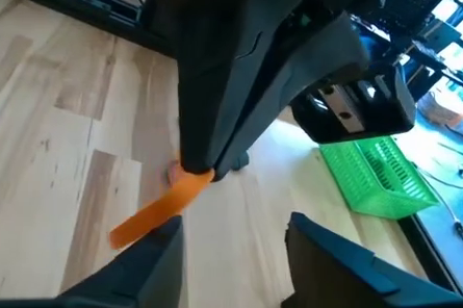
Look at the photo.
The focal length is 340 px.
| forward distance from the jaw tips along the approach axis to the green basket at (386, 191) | 25.7 cm |
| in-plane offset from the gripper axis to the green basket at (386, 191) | 19.3 cm to the right, 10.2 cm down |
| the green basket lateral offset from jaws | 19.3 cm to the right |
